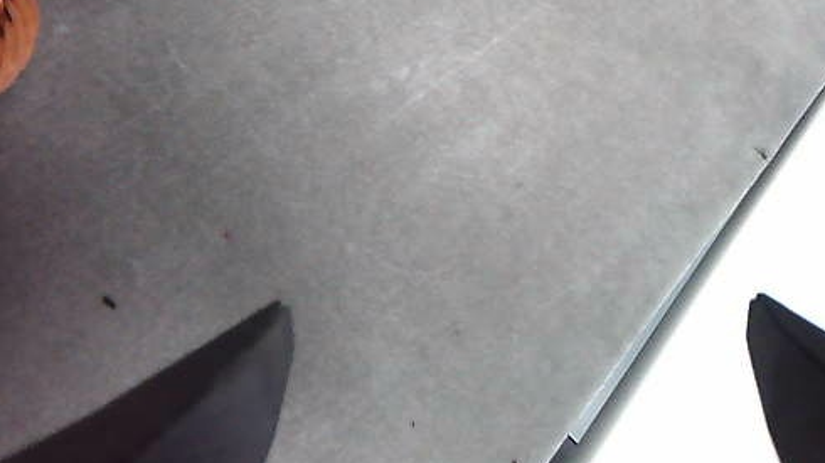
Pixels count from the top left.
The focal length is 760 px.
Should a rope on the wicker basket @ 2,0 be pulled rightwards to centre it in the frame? yes
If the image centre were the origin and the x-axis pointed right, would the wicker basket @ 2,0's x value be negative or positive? negative
